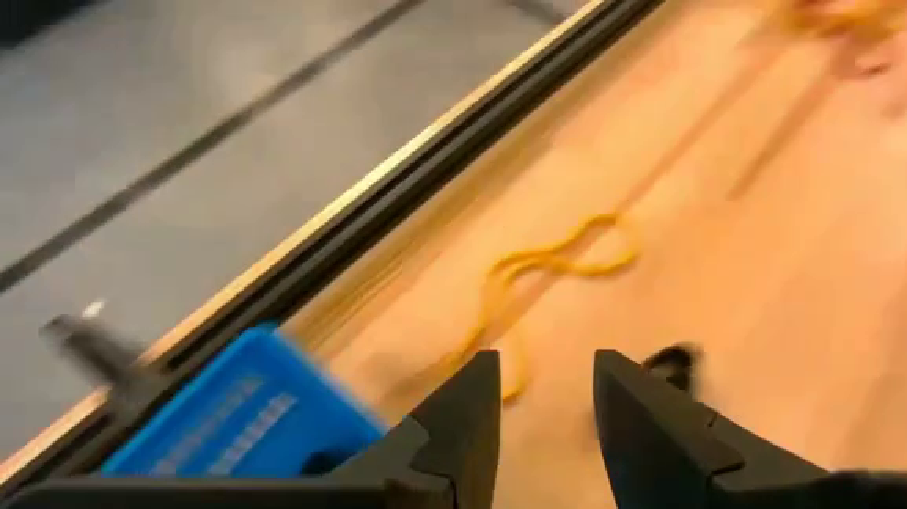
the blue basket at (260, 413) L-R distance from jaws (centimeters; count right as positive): -12
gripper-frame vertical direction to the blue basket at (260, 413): down
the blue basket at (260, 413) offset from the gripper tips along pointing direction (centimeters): 10
